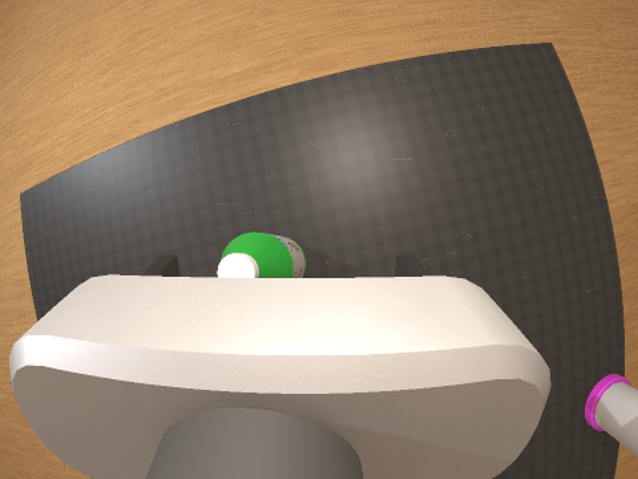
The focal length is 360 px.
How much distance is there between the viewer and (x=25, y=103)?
3.960ft

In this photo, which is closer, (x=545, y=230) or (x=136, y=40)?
(x=545, y=230)

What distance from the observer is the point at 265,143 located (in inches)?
17.47

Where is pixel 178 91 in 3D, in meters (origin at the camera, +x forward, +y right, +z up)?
(1.127, -0.495, 0.529)

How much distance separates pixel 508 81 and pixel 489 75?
29 millimetres

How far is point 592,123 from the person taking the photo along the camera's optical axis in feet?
3.264

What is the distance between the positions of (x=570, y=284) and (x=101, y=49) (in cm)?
171.3

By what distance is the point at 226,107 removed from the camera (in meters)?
0.450

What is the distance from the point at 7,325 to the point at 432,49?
6.979 feet

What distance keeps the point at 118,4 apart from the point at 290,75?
943 millimetres

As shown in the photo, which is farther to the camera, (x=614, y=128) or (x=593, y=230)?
(x=614, y=128)

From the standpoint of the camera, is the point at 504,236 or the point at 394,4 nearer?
the point at 504,236

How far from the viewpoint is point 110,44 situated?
1166 mm

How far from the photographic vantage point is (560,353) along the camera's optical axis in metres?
0.402

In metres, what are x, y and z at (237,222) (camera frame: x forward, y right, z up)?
(0.444, -0.104, 0.021)

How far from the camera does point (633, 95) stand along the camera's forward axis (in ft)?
3.195

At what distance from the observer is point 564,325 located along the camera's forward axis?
0.403 metres

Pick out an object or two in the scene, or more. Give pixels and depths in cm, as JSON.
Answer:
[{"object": "bottle", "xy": [263, 256], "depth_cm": 29.3}]
